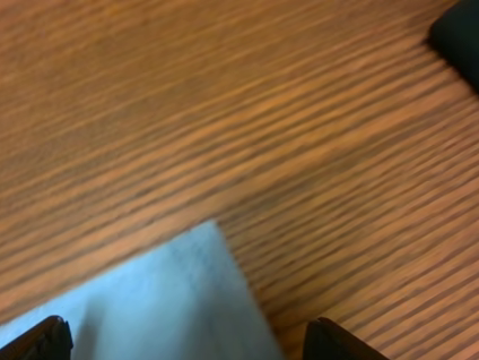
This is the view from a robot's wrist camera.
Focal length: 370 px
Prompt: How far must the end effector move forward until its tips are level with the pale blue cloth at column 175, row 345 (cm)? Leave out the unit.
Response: 1.1

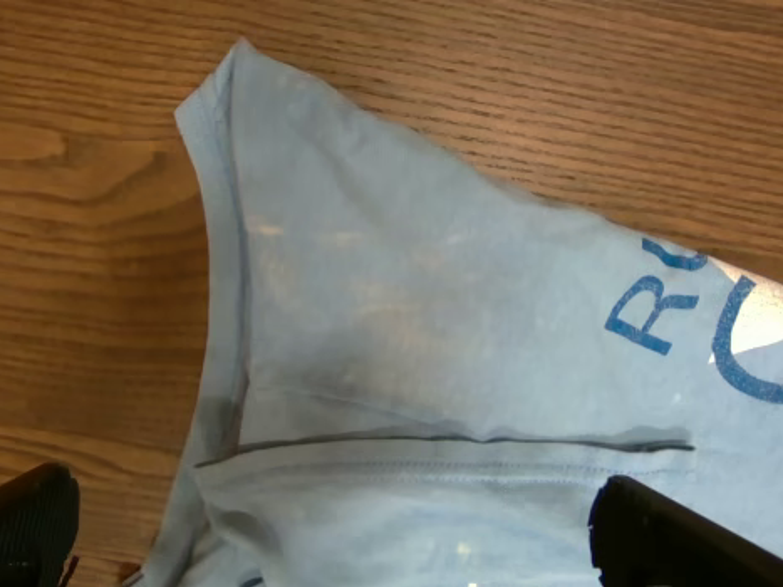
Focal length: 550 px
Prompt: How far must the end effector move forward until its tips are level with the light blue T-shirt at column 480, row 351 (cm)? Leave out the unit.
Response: 11.4

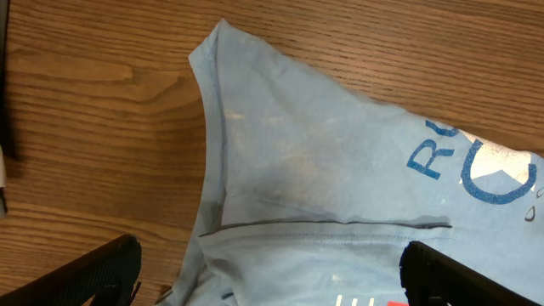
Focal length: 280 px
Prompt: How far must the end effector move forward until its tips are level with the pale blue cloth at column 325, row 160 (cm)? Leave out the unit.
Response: 12.1

